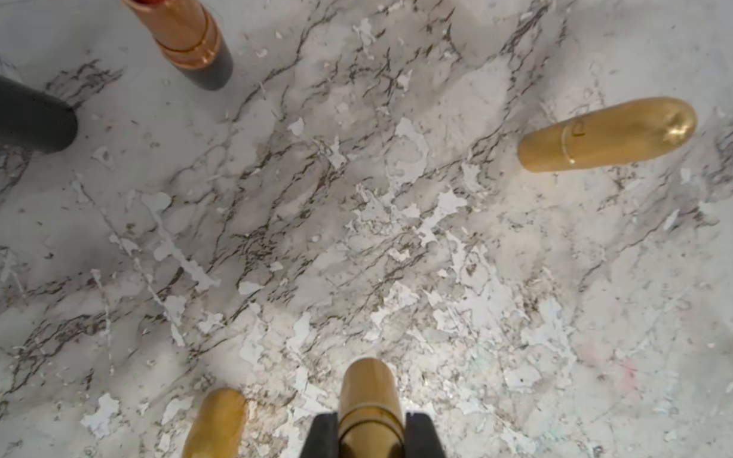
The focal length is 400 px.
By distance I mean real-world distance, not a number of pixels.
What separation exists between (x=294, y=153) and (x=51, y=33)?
101mm

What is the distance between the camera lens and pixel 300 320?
0.560 feet

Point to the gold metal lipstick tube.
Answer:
(367, 391)

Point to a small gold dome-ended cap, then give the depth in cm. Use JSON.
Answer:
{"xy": [215, 439], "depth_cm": 14.1}

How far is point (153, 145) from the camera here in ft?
0.514

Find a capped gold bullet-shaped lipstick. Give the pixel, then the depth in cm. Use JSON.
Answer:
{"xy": [606, 135], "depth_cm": 13.2}

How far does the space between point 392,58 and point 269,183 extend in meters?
0.073

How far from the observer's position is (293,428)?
0.173 m

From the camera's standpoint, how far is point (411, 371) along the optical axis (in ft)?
0.590

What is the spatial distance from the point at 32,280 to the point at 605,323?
24.5cm

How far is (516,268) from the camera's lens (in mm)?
185

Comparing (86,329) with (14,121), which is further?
(86,329)

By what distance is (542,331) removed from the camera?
18.9 centimetres

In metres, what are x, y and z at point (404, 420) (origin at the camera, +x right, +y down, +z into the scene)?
(0.009, 0.041, 0.095)

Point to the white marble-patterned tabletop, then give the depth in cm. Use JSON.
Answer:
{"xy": [590, 334], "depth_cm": 19.3}

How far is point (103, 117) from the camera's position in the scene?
0.502 feet

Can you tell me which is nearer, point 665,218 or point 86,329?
point 86,329

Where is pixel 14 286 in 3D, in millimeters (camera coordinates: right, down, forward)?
(-134, 20, 153)

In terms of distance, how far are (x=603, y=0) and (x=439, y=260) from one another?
0.137 m

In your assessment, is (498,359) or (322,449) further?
(498,359)

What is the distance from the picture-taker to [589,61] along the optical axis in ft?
0.603
